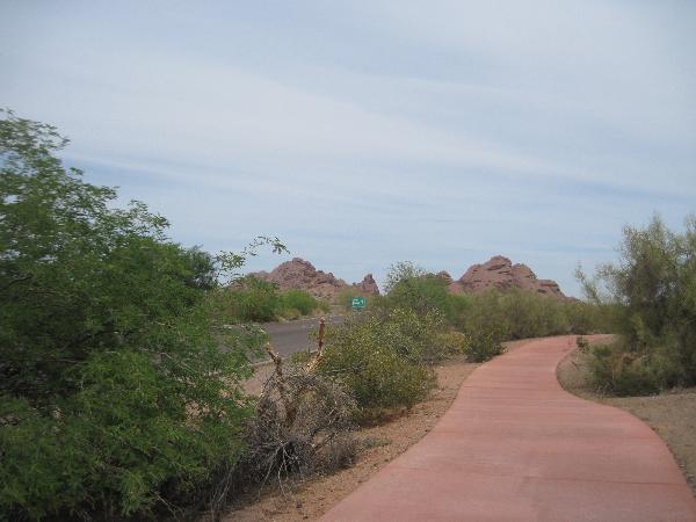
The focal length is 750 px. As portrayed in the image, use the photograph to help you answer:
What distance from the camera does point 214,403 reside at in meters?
7.55

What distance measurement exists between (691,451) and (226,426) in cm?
551

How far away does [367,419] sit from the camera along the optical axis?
12312 millimetres

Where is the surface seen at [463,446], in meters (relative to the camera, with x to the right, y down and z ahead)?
(1.47, 2.35, 9.57)

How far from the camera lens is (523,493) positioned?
24.0 ft

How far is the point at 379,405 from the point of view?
40.4 ft

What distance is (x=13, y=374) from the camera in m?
6.93

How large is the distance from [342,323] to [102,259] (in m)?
10.2

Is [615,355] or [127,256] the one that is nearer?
[127,256]

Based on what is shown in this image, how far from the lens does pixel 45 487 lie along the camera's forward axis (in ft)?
19.7

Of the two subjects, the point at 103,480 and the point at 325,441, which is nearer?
the point at 103,480

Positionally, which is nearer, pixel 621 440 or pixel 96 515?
pixel 96 515

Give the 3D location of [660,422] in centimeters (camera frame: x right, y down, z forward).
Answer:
(456, 236, 1099)

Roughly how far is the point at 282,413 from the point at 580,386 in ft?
28.6

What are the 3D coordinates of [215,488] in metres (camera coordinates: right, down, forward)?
(-1.47, 2.52, 8.33)

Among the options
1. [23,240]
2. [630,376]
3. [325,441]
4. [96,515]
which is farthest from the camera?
[630,376]

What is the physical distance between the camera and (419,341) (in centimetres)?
1773

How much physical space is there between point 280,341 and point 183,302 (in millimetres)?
25512

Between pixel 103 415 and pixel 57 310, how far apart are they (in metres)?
1.16

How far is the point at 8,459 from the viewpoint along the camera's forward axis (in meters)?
5.75

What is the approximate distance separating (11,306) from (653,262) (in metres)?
12.7

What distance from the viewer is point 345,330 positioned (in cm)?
1331

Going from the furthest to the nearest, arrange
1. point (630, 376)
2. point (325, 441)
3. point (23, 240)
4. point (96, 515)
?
point (630, 376), point (325, 441), point (96, 515), point (23, 240)
